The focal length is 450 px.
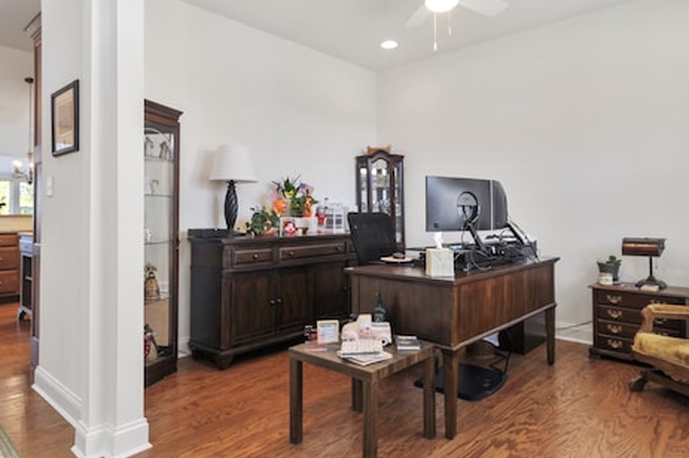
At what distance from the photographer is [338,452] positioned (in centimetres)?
220

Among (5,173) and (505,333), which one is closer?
(505,333)

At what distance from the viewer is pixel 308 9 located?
12.6 feet

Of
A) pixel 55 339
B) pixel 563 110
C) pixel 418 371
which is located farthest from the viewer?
pixel 563 110

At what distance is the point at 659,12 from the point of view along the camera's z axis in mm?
3558

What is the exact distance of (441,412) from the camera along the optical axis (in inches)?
103

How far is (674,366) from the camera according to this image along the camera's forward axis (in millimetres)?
2701

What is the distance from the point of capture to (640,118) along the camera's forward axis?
3681 millimetres

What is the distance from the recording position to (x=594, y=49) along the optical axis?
3.90 meters

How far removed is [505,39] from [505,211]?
2.08 m

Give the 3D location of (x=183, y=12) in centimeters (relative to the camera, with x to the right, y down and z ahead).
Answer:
(-134, -180, 369)

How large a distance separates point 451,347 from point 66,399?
6.92 feet

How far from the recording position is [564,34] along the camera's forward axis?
405cm

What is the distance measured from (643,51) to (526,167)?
1316 millimetres

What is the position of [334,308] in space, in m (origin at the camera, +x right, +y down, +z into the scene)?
(-0.09, 0.71, 4.11)

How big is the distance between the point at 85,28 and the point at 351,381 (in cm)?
245

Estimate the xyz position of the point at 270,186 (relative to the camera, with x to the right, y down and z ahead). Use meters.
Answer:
(-0.72, -0.42, 4.37)

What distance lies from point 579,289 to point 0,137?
13.3 m

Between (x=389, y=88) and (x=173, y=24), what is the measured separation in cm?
262

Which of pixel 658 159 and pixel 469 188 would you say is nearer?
pixel 469 188

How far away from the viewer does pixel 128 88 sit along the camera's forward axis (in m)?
2.11

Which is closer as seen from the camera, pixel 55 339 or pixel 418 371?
pixel 55 339

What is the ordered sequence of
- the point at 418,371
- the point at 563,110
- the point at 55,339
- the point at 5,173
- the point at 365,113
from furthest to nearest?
the point at 5,173 > the point at 365,113 > the point at 563,110 > the point at 418,371 > the point at 55,339
